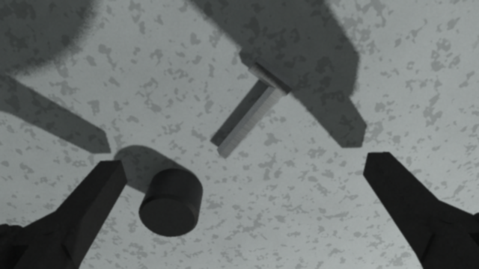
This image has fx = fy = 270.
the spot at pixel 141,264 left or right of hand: Left
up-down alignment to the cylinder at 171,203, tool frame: 1.3cm down
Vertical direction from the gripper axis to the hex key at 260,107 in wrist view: Up
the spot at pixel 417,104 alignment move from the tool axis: 7.5cm right and 2.6cm up
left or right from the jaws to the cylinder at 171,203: Left
